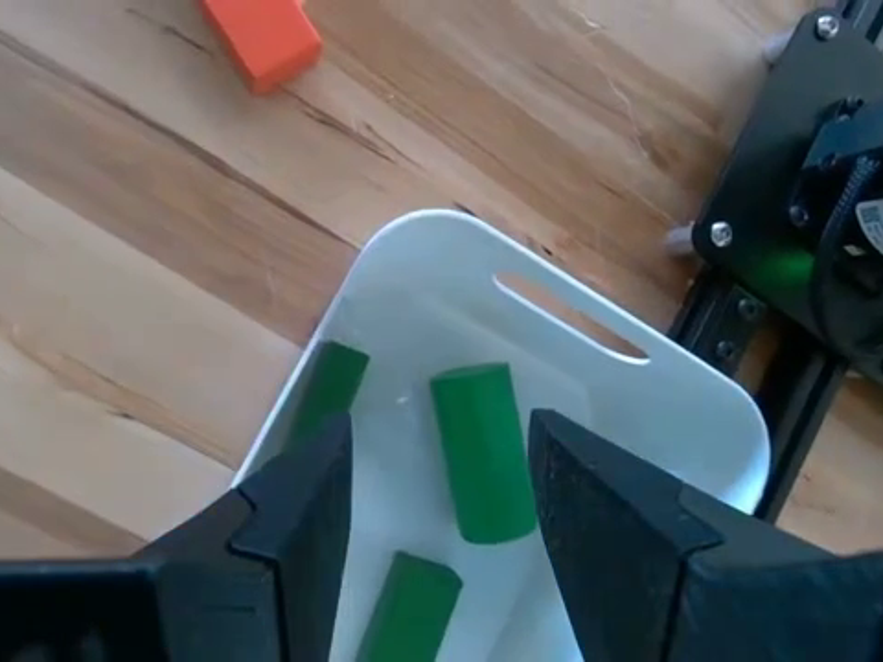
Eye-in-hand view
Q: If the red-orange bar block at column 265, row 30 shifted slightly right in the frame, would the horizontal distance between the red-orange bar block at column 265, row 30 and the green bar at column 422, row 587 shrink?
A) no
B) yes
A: B) yes
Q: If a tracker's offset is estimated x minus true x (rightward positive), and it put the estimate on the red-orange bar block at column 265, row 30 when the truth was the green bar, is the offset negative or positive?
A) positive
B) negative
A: B) negative
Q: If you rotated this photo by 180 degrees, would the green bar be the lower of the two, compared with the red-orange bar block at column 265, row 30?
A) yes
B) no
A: B) no
